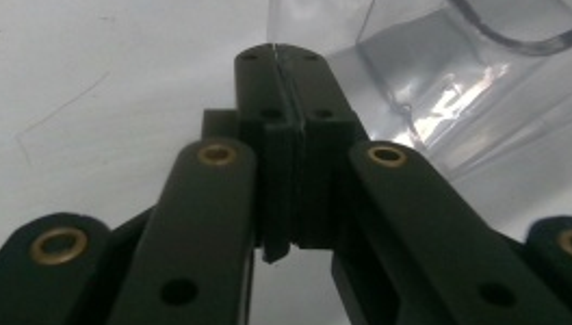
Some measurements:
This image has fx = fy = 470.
How far does the camera sit from the surface at (x=11, y=24)?
16.3 centimeters
Tell me how far into the scene the surface at (x=111, y=83) sits, measured from the camera.
15.9 centimeters
What depth would a depth sensor at the camera report for the surface at (x=7, y=178)?
14.3 centimeters
How far away from the viewer does the surface at (x=150, y=63) sit?
16.3 centimeters
